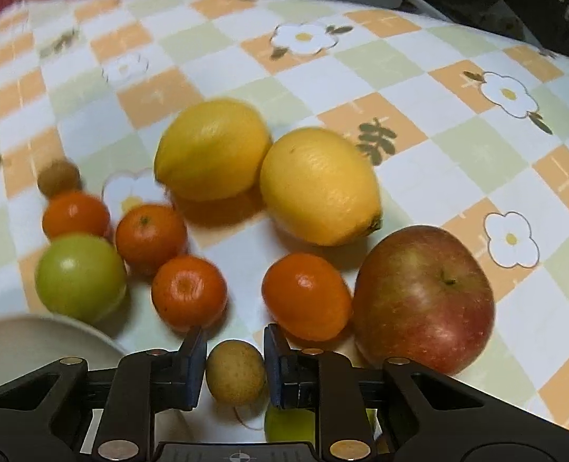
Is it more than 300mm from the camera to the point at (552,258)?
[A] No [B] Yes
A

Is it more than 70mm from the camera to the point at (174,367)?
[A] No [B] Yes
B

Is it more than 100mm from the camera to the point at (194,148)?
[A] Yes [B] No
A

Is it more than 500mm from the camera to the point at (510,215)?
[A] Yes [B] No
B

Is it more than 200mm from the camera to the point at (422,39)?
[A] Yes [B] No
A

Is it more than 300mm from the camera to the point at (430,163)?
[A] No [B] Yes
A

